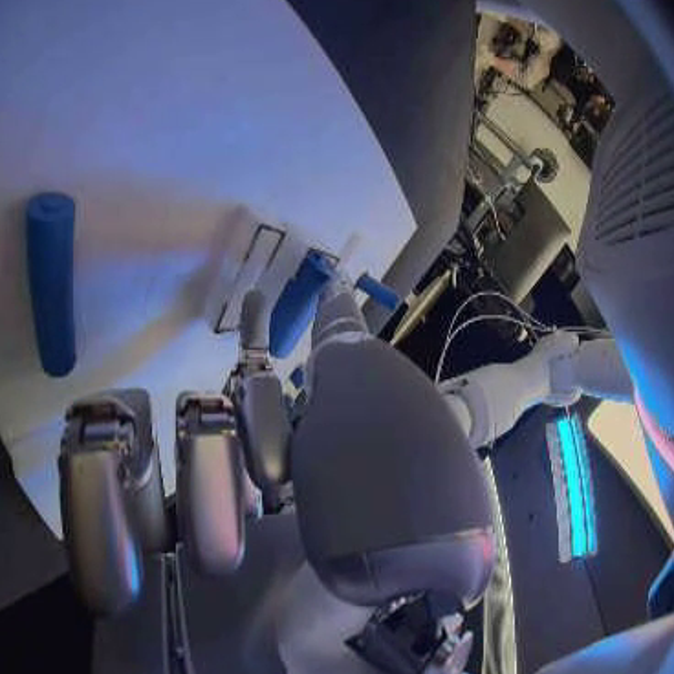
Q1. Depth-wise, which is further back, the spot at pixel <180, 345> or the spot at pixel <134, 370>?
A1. The spot at pixel <180, 345>

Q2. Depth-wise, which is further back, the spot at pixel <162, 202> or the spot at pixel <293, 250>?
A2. The spot at pixel <293, 250>

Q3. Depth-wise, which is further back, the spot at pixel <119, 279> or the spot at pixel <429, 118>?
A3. The spot at pixel <429, 118>

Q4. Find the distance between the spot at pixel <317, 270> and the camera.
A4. 136 mm

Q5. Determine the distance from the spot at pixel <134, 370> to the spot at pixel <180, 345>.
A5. 29 mm

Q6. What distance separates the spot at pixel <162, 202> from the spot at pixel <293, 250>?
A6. 70 mm

